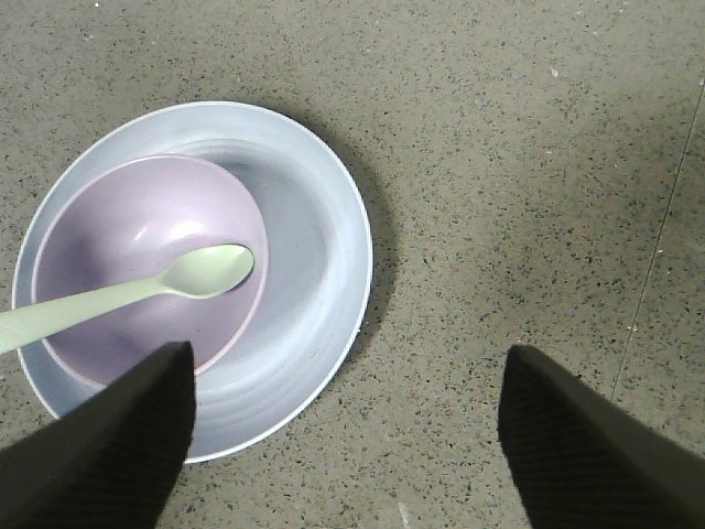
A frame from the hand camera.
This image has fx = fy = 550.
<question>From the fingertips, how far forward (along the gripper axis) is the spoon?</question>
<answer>20.2 centimeters.</answer>
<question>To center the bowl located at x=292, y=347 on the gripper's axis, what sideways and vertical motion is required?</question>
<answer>Left by 3.6 centimeters, down by 10.5 centimeters.</answer>
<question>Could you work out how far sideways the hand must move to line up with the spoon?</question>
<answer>Left by 8.8 centimeters.</answer>
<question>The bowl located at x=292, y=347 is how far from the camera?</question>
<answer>32.6 centimeters.</answer>
